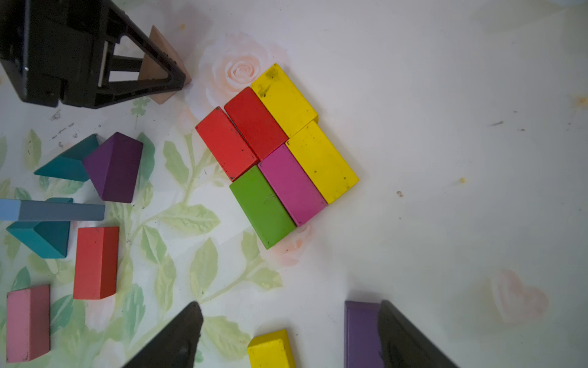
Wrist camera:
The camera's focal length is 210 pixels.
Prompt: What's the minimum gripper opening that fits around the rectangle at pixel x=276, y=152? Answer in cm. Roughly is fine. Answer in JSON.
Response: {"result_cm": 3}

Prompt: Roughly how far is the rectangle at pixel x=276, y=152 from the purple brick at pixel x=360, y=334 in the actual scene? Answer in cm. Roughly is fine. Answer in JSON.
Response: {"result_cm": 14}

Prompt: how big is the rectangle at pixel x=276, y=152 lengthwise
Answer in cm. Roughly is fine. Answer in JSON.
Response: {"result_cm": 6}

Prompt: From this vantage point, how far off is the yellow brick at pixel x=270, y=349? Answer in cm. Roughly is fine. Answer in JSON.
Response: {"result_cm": 16}

